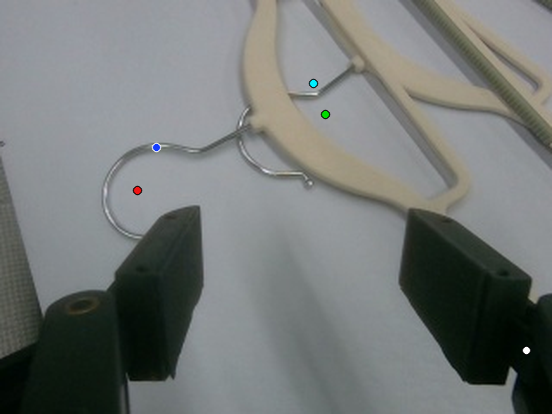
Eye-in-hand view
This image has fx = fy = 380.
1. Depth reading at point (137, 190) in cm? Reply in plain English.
Looking through the camera, point (137, 190) is about 17.0 centimetres away.
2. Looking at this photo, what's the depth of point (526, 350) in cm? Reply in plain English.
The estimated depth of point (526, 350) from the camera is 6.9 centimetres.
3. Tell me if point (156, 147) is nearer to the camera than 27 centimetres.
yep
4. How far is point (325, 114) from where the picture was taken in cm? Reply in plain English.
Point (325, 114) sits 18.8 centimetres from the camera.
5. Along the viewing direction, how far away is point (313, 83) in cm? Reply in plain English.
Relative to the camera, point (313, 83) sits at a depth of 19.4 centimetres.
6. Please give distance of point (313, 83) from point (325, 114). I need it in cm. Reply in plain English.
The distance of point (313, 83) from point (325, 114) is about 2.0 centimetres.
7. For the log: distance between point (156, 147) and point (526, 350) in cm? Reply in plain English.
The direct distance between point (156, 147) and point (526, 350) works out to 16.0 centimetres.
